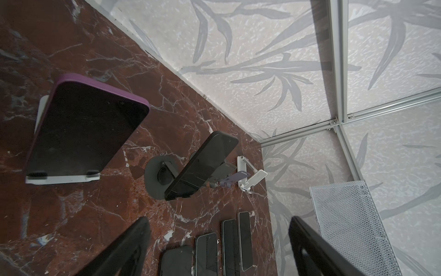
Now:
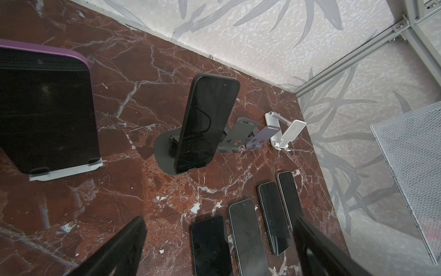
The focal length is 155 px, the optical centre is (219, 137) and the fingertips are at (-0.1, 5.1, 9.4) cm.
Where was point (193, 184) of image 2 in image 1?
[171, 211]
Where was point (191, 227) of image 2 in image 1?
[162, 255]
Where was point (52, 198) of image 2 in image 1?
[36, 204]
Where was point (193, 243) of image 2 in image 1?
[160, 272]
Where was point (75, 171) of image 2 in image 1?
[70, 180]
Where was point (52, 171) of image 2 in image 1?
[51, 176]
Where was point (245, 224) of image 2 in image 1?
[207, 257]
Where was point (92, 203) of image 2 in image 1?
[76, 216]
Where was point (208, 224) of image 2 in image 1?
[177, 253]
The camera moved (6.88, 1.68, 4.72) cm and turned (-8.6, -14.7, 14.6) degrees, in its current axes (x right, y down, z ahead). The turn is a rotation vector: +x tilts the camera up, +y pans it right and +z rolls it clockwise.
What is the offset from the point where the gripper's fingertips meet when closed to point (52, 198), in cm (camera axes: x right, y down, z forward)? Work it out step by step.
In image 1: (36, 204)
Lens distortion: small
Corrected for the turn = (36, 204) rotated by (8.6, 14.7, -14.6) degrees = (130, 196)
Disparity in x = 130 - 52 = 78 px
Pixels from centre = 130 - 219 = -89 px
Depth = (focal length * move right - pixels from centre * move ahead) / disparity = (155 * 6.88 - (-89) * 4.72) / 78 = (1066.4 - (-420.08)) / 78 = 1486.48 / 78 = 19.1 cm
Right of the camera ~ -20.8 cm
Down from the camera ~ 7.1 cm
From the fingertips = (right, down, depth) - fingertips = (-20.8, 7.1, 19.1) - (-0.1, 5.1, 9.4) = (-20.7, 2.0, 9.7) cm
If I closed now, would that point be between the fingertips? no
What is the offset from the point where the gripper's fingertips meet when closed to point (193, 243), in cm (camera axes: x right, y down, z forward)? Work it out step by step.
In image 1: (160, 272)
Lens distortion: small
Corrected for the turn = (160, 272) rotated by (8.6, 14.7, -14.6) degrees = (233, 236)
Disparity in x = 233 - 193 = 40 px
Pixels from centre = 233 - 219 = 14 px
Depth = (focal length * move right - pixels from centre * move ahead) / disparity = (155 * 6.88 - 14 * 4.72) / 40 = (1066.4 - 66.08) / 40 = 1000.32 / 40 = 25.0 cm
Right of the camera ~ -4.3 cm
Down from the camera ~ 16.1 cm
From the fingertips = (right, down, depth) - fingertips = (-4.3, 16.1, 25.0) - (-0.1, 5.1, 9.4) = (-4.2, 11.0, 15.6) cm
If I closed now, would that point be between the fingertips? no
